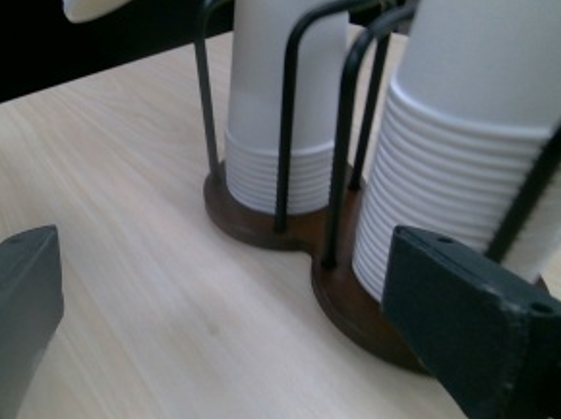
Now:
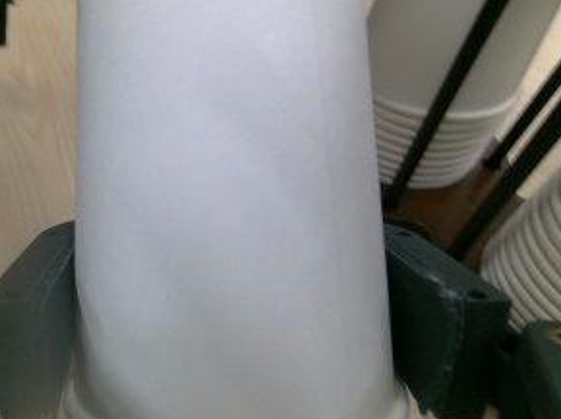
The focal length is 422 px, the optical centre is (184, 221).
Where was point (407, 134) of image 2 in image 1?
[271, 171]
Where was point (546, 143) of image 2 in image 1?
[337, 155]
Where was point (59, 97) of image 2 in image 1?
[0, 196]
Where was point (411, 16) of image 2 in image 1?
[246, 89]
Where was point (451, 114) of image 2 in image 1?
[295, 151]
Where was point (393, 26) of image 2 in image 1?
[239, 97]
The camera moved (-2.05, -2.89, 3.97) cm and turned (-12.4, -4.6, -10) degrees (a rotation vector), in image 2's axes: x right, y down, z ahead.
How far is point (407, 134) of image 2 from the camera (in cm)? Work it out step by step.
Same point in image 1: (271, 171)
Lens distortion: small
Without the rotation = (271, 171) rotated by (12.4, 4.6, 10) degrees = (328, 93)
Disparity in x = 328 - 407 = -79 px
Pixels from centre = 328 - 184 = 144 px
Depth = (focal length · move right - pixels from centre · move ahead) / disparity = (422 · (-2.05) - 144 · 3.97) / (-79) = (-865.1 - 571.68) / (-79) = -1436.78 / (-79) = 18.2 cm
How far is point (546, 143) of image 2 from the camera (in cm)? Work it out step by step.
Same point in image 1: (337, 155)
Lens distortion: small
Without the rotation = (337, 155) rotated by (12.4, 4.6, 10) degrees = (405, 87)
Disparity in x = 405 - 546 = -141 px
Pixels from centre = 405 - 184 = 221 px
Depth = (focal length · move right - pixels from centre · move ahead) / disparity = (422 · (-2.05) - 221 · 3.97) / (-141) = (-865.1 - 877.37) / (-141) = -1742.47 / (-141) = 12.4 cm
